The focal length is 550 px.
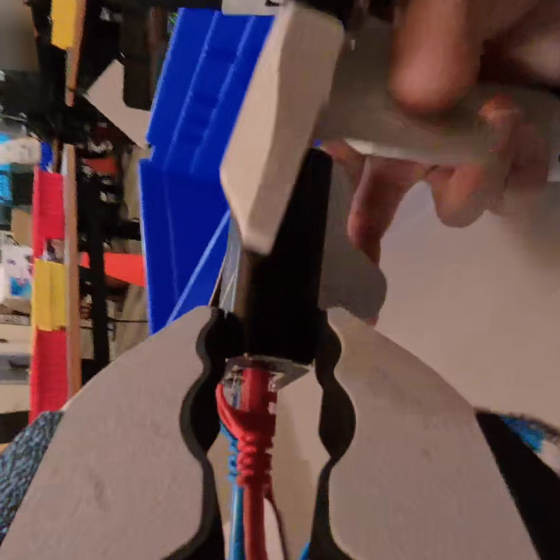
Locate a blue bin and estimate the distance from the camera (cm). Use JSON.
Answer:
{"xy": [201, 103], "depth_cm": 50.8}

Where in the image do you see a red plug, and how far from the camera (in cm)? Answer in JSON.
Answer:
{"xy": [251, 410], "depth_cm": 13.1}

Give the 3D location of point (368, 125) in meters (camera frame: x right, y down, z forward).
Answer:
(0.019, -0.033, 0.129)

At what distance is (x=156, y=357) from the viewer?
105 millimetres

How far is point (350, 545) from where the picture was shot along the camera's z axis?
0.219 feet

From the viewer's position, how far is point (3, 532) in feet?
0.220

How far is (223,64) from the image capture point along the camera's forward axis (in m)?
0.481

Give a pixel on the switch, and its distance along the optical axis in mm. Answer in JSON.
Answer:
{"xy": [280, 274], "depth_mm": 133}

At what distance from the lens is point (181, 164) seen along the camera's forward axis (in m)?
0.564

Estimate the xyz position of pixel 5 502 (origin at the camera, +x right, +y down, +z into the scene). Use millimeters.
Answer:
(-38, 31, 72)

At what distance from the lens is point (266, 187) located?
0.372 ft

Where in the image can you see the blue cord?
[234, 559]

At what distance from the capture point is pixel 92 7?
10.514 feet

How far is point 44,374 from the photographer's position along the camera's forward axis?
176.9cm
